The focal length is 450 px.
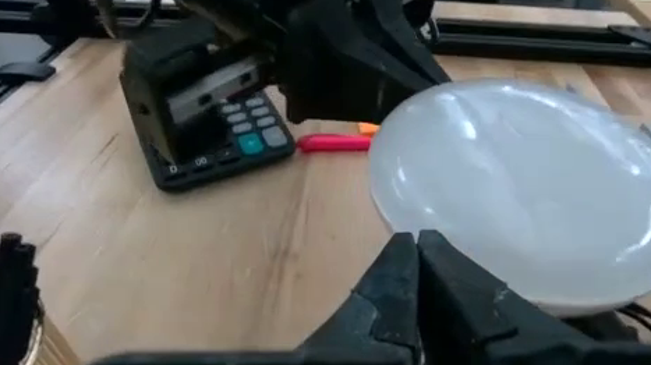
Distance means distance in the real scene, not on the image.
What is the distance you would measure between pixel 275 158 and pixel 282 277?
4.50 inches

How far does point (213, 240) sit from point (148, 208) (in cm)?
6.2

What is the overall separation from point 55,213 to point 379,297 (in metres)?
0.341

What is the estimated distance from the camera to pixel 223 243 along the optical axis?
0.321 m

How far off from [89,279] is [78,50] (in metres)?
0.344

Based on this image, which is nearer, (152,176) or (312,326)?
(312,326)

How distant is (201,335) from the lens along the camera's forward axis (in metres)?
0.270

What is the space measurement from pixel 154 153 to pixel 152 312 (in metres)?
0.137

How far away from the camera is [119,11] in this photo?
0.591 meters

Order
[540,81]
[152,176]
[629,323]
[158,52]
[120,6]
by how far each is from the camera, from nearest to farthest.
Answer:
[158,52] → [629,323] → [152,176] → [540,81] → [120,6]

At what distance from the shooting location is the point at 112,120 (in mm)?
435

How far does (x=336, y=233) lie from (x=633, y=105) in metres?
0.359

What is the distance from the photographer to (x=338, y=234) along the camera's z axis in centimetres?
32.5

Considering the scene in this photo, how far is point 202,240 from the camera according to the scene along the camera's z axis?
0.324 metres

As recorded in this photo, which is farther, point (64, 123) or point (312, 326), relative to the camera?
point (64, 123)

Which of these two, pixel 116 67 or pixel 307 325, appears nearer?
pixel 307 325

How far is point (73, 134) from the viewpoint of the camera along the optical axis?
42.0 cm

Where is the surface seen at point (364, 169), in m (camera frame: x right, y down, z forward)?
(0.033, -0.011, 0.378)

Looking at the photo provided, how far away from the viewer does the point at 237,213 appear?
0.343m

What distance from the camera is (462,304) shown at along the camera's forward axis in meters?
0.067

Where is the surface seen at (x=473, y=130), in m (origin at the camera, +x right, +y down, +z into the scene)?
(0.052, -0.018, 0.154)

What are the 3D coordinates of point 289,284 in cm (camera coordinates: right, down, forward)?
(-2.2, 6.5, 29.3)

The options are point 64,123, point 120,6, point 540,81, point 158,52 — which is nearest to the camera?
point 158,52
